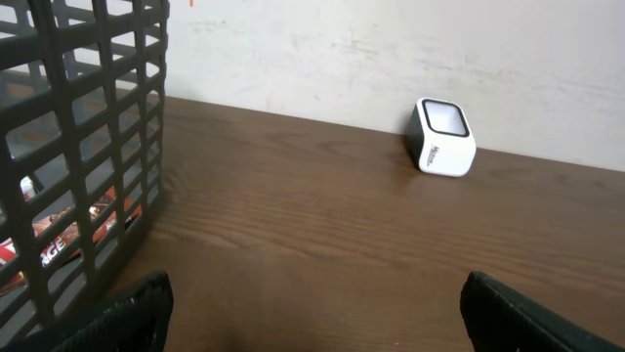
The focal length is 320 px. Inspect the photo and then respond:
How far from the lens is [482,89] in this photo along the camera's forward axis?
0.574 meters

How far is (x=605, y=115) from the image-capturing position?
0.599m

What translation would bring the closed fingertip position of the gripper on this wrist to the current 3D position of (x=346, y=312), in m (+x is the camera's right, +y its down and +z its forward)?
(0.028, 0.084, 0.179)

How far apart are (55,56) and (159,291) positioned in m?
0.111

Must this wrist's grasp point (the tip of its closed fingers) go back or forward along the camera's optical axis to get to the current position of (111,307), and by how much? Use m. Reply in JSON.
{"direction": "back", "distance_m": 0.023}

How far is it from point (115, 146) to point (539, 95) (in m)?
0.674

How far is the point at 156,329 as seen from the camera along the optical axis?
0.090 meters

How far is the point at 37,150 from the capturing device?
13.1 cm

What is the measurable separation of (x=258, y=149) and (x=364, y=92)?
0.760ft

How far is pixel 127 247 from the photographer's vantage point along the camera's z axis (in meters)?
0.268

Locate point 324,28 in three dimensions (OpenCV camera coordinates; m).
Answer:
(0.017, -0.245, 0.524)

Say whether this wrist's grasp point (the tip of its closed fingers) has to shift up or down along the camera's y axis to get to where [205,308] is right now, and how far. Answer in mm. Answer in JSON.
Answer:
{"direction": "down", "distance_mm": 73}

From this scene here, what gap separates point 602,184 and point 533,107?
0.651ft

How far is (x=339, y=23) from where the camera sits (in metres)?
0.519

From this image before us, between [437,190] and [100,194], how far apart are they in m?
0.425

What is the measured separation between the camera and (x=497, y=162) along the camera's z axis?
23.35 inches

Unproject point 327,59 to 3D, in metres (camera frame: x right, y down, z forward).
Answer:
(0.023, -0.204, 0.550)

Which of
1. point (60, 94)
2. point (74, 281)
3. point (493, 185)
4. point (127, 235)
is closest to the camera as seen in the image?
point (60, 94)

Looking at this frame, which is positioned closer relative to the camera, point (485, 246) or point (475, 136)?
point (485, 246)

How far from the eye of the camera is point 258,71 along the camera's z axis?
563 mm

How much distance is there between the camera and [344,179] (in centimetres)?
45.3

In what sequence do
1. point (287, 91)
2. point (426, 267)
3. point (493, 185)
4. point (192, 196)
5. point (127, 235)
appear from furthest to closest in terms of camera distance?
1. point (287, 91)
2. point (493, 185)
3. point (192, 196)
4. point (426, 267)
5. point (127, 235)

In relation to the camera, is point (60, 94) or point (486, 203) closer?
point (60, 94)

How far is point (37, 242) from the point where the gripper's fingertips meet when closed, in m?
0.137

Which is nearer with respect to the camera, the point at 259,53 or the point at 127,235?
the point at 127,235

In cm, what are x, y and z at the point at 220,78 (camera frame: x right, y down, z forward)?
(-17.0, -17.6, 57.0)

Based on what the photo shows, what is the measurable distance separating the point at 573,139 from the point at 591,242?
0.955 ft
